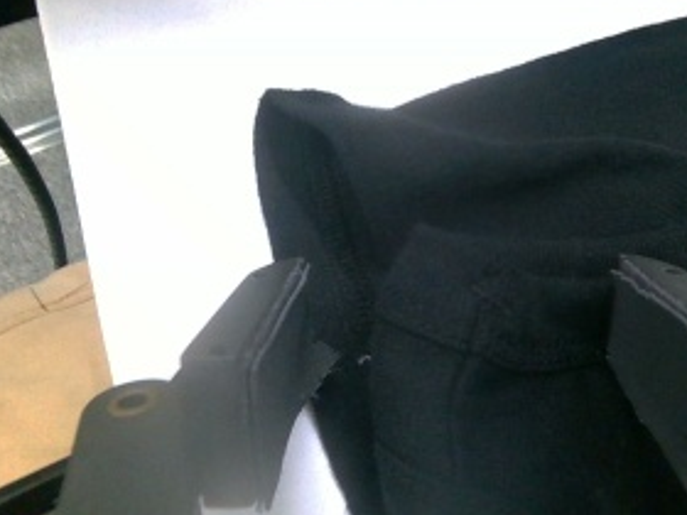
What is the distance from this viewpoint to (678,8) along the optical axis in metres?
0.164

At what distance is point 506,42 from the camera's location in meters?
0.164

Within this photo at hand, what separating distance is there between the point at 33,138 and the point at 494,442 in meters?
1.332

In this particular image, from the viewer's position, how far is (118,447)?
6.6 centimetres

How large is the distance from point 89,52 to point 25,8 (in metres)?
1.304

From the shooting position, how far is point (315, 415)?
0.378ft

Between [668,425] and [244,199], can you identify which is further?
[244,199]

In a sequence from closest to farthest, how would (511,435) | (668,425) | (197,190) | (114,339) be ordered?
(668,425) → (511,435) → (114,339) → (197,190)

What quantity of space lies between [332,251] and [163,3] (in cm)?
11.8

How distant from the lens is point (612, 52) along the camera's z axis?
0.538ft

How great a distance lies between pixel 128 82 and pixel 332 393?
0.117 metres

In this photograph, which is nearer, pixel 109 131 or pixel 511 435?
pixel 511 435

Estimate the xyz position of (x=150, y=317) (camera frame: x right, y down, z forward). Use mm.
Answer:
(-43, 14, 127)

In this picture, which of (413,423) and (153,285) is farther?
(153,285)

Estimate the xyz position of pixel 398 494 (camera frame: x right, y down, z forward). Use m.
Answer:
(0.011, 0.046, 0.103)

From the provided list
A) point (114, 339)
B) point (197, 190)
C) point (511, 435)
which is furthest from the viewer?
point (197, 190)

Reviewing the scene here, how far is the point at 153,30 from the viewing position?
0.185 meters

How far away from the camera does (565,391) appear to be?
110 mm

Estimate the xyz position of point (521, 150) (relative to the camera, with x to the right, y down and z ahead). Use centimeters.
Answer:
(5.0, -3.0, 14.4)

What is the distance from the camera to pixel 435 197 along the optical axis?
14.2 centimetres

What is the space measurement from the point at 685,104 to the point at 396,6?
0.099 metres

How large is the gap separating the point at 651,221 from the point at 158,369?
12.6 cm

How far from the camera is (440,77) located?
159mm
